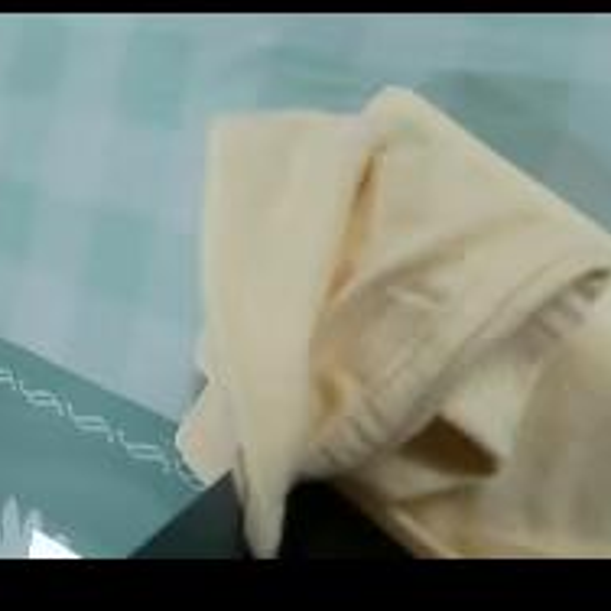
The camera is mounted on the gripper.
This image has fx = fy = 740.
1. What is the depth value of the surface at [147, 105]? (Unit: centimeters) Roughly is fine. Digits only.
33
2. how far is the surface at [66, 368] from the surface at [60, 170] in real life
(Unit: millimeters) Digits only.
98
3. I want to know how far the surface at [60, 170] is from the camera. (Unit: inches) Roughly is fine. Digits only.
14
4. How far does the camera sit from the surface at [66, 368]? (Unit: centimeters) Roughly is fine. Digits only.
36
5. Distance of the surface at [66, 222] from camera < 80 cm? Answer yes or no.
Yes.
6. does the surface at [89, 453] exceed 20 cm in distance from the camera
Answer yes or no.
Yes.
